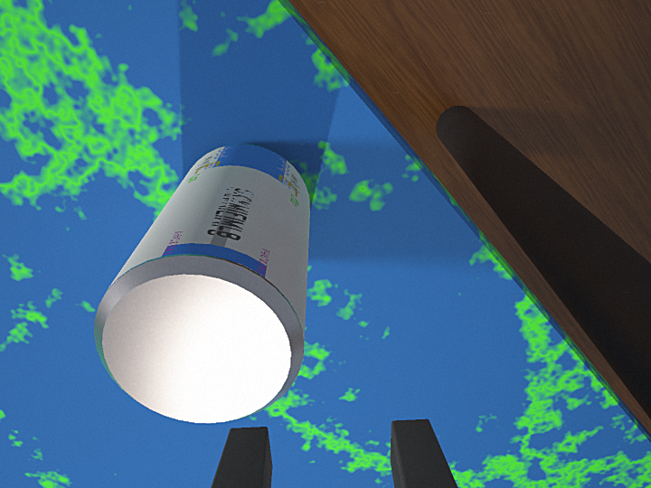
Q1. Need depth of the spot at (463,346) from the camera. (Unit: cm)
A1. 31.2 cm

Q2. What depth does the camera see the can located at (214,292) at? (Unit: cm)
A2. 14.9 cm

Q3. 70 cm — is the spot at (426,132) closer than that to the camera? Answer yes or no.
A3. No

